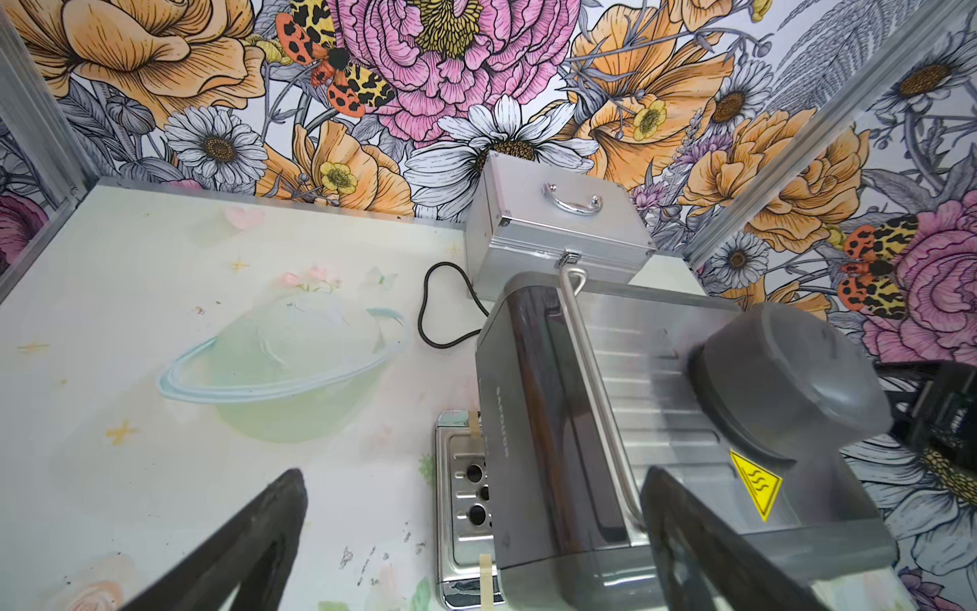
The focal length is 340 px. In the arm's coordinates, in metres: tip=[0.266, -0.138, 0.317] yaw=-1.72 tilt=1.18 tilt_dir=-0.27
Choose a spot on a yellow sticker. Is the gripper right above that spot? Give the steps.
Yellow sticker: pixel (761, 482)
Going straight down, the gripper lands at: (388, 567)
Gap right in the image ≈ 0.174 m
Gap up in the image ≈ 0.023 m
Image right, in the arm's axes = (cos(yaw), sin(yaw)) = (cos(-1.72), sin(-1.72)) = (-0.149, -0.989)
Image up, in the arm's axes = (-sin(yaw), cos(yaw)) = (0.989, -0.149)
Move = gap right × image right + gap up × image up = 0.174 × (-0.149, -0.989) + 0.023 × (0.989, -0.149) = (-0.003, -0.176) m
New position = tip + move = (0.266, -0.138) + (-0.003, -0.176) = (0.263, -0.314) m
Distance to move = √((-0.003)² + (-0.176)²) = 0.176 m
Lined up (within 0.02 m)? 0.176 ≥ 0.02, so no
